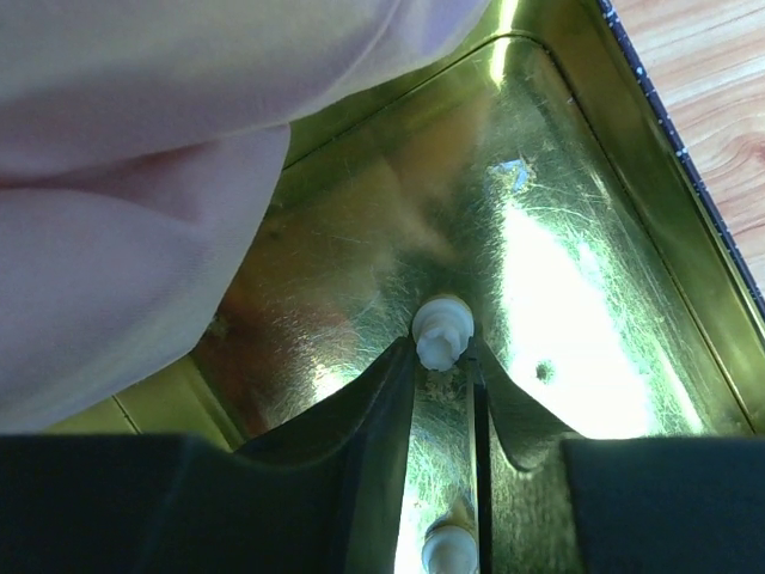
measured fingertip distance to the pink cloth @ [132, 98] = 10.0 centimeters
